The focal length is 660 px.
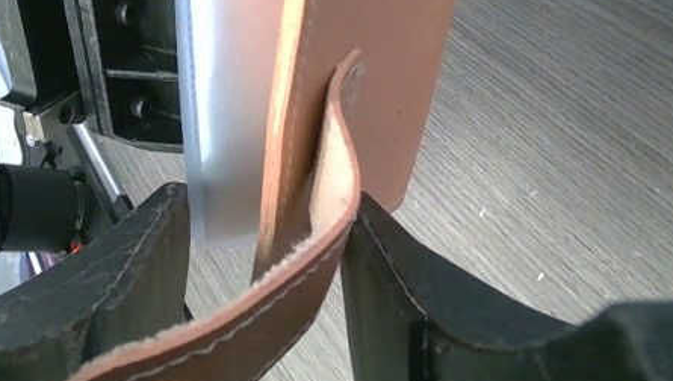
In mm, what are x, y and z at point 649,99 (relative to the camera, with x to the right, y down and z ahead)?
(113, -34, 245)

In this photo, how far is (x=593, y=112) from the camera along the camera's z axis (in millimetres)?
257

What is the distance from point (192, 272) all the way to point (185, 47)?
0.978 ft

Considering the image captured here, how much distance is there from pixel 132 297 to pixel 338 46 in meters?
0.056

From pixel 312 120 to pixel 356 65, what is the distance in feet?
0.047

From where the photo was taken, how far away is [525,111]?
0.275 meters

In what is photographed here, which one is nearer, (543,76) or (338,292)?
(543,76)

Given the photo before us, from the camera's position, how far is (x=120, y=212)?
17.95 inches

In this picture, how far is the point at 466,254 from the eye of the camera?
287 mm

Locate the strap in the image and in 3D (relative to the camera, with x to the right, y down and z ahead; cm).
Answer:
(236,343), at (-1.2, 1.9, 8.1)

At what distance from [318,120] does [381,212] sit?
2.1 centimetres

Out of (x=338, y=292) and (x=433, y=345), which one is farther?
(x=338, y=292)

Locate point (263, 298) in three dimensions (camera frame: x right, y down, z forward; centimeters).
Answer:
(-0.9, 1.3, 8.4)

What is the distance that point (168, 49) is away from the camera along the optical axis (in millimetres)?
178

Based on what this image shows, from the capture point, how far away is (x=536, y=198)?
0.269 metres

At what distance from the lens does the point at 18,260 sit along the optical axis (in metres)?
0.544

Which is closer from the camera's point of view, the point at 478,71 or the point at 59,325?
the point at 59,325

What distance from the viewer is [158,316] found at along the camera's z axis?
106mm
